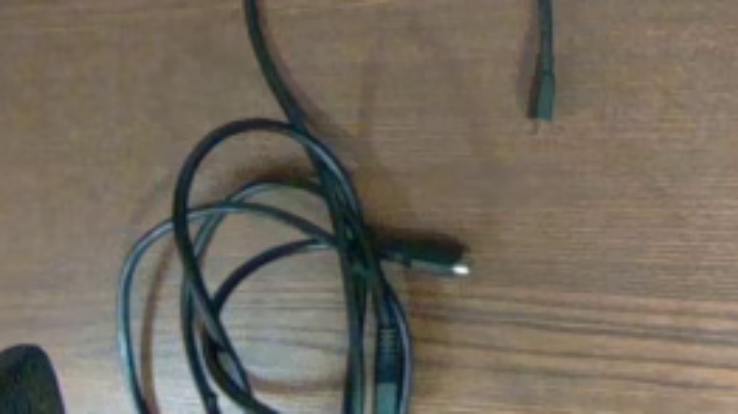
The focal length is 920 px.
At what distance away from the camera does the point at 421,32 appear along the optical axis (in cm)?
40.7

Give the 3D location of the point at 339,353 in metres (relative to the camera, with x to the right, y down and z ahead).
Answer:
(-0.011, 0.067, 0.445)

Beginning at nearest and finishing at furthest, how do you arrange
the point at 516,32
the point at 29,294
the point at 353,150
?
the point at 516,32
the point at 353,150
the point at 29,294

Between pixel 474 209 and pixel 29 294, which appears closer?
pixel 474 209

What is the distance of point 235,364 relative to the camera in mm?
462

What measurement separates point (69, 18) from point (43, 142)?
6.7 centimetres

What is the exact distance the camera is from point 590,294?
38.8 centimetres

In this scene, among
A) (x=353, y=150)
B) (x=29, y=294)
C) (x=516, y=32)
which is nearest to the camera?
(x=516, y=32)

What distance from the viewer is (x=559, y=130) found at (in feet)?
1.262

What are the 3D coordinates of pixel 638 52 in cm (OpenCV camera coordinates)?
(11.2, -6.4, 36.5)

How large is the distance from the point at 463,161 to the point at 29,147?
0.243m

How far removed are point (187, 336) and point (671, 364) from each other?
0.232 m

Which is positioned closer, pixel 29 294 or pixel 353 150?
pixel 353 150

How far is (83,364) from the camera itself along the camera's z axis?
51.3cm

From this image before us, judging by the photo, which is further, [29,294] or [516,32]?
[29,294]

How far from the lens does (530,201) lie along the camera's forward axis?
394 mm

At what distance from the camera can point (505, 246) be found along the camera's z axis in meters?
0.402

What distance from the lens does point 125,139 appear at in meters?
0.485

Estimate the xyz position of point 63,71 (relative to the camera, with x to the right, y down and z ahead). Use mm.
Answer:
(-156, -72, 498)

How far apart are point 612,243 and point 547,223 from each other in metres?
0.029

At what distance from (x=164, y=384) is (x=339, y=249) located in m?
0.129

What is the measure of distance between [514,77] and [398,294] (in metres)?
0.113

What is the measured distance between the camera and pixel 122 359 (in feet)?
1.635
